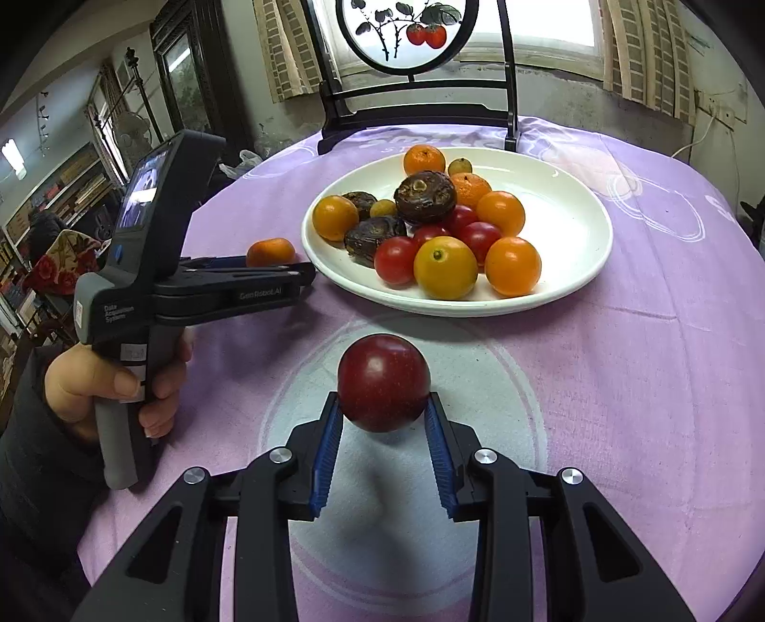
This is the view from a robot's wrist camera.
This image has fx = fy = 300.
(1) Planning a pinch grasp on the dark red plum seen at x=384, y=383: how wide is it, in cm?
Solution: approx. 3.5 cm
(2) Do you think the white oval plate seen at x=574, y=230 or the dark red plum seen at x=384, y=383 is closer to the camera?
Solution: the dark red plum
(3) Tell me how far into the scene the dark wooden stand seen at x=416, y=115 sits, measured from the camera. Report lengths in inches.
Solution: approx. 16.6 in
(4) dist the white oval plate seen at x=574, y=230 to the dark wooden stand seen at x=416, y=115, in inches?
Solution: approx. 15.0 in
